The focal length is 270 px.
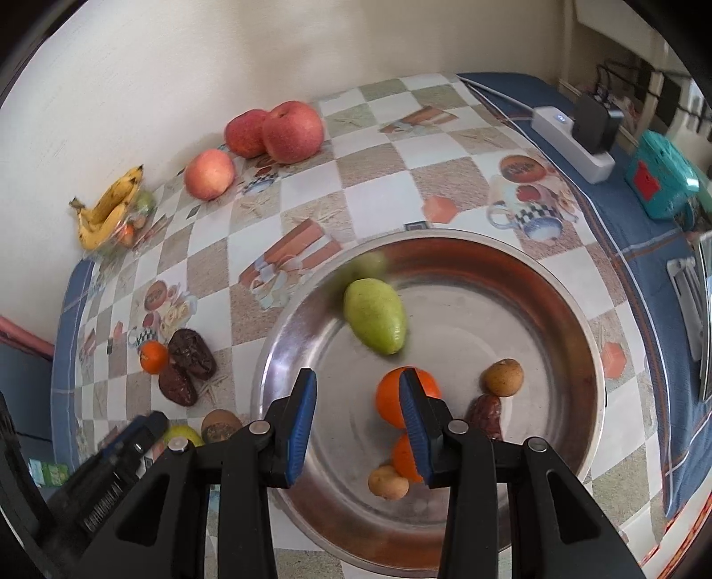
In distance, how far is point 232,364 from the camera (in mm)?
223

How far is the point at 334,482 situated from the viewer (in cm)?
16.5

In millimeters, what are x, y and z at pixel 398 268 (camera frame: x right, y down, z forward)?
(32, -27, 199)

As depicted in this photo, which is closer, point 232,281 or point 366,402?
point 366,402

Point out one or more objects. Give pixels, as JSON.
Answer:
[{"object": "metal bowl", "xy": [592, 356]}]

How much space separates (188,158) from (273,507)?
0.548 metres

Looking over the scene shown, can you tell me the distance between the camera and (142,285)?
302mm

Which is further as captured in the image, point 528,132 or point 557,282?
point 528,132

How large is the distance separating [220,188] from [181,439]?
331 mm

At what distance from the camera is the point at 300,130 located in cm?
25.4

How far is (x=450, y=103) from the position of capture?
11.11 inches

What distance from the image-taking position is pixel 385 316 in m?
0.169

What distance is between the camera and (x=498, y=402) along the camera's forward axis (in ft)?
0.471

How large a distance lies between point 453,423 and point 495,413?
0.285 ft

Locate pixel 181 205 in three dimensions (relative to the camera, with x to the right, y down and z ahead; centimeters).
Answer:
(-27.4, -15.9, 35.0)

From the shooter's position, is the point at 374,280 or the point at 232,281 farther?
the point at 232,281

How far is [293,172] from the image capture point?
289 millimetres

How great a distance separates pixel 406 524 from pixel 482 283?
0.595ft
